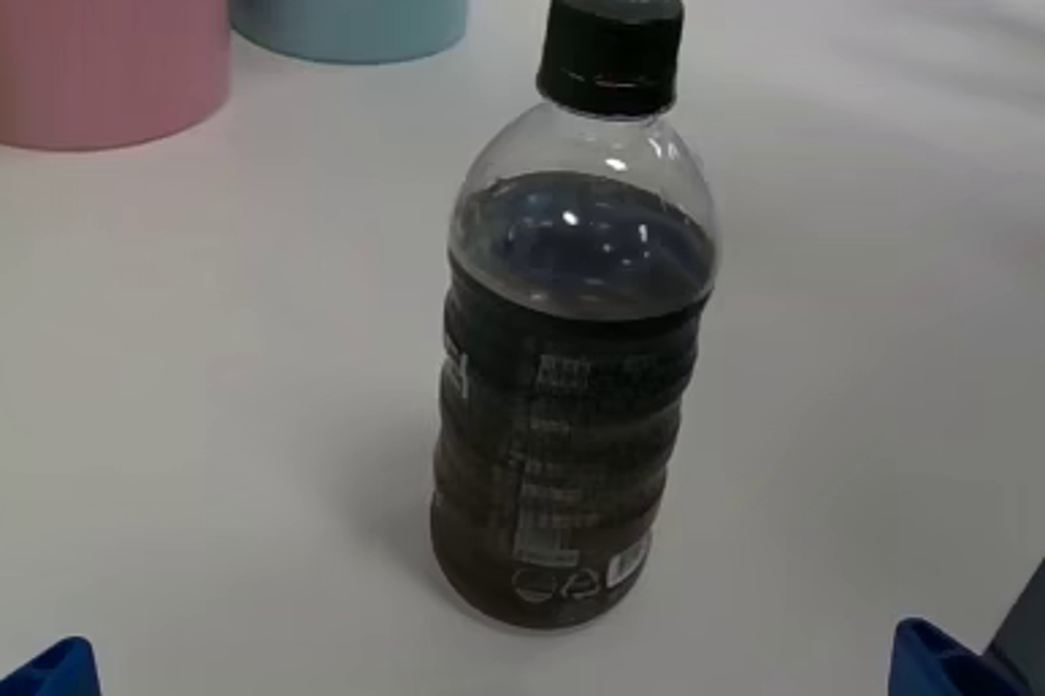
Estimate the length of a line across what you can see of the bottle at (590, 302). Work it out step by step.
Real span ≈ 6.2 cm
Edge pixels: (451, 293), (702, 310)
Span in the image = √((702 - 451)² + (310 - 293)²) = 252 px
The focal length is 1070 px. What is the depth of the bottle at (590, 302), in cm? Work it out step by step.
Depth = focal length × real span / span in the image = 1070 × 6.2 / 252 = 26.3 cm
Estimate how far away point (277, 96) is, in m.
0.59
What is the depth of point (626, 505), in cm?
29.3
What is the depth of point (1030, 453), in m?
0.41
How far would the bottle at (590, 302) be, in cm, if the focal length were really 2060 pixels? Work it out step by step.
Depth = focal length × real span / span in the image = 2060 × 6.2 / 252 = 50.7 cm
